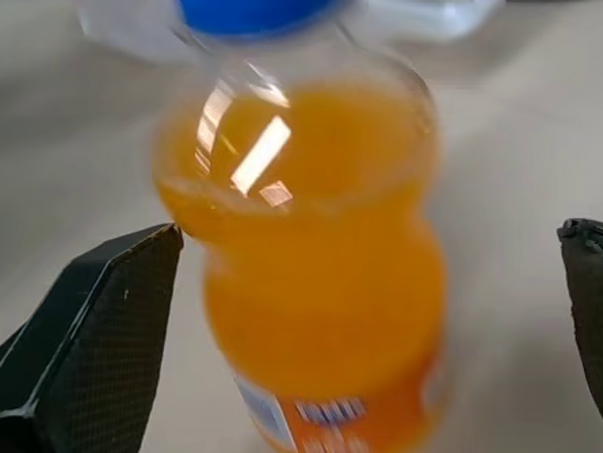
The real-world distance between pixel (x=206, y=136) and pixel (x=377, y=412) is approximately 7.9 cm.
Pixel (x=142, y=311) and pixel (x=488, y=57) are 26.1 cm apart.
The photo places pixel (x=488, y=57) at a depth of 28.5 cm.
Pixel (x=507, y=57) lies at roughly 28.2 cm from the camera.
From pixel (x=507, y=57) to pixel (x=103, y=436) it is 27.9 cm.
